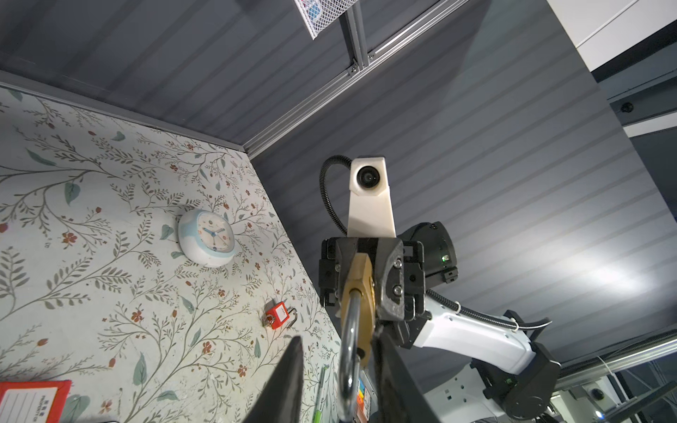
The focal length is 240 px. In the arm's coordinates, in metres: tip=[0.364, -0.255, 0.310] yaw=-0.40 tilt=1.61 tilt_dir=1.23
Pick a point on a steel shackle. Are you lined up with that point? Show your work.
Steel shackle: at (348, 330)
Where the gripper would land if lowered vertically: (336, 349)
Gap right in the image ≈ 0.002 m
Gap up in the image ≈ 0.007 m
Image right, in the arm's axes = (cos(yaw), sin(yaw)) = (cos(-0.40), sin(-0.40)) = (0.921, -0.389)
Image up, in the arm's axes = (-sin(yaw), cos(yaw)) = (0.389, 0.921)
Move = gap right × image right + gap up × image up = 0.002 × (0.921, -0.389) + 0.007 × (0.389, 0.921) = (0.005, 0.006) m
Goal = tip + move = (0.364, -0.255) + (0.005, 0.006) = (0.369, -0.249) m
Distance to move = √(0.005² + 0.006²) = 0.008 m
Lined up (within 0.02 m)? 0.008 < 0.02, so yes
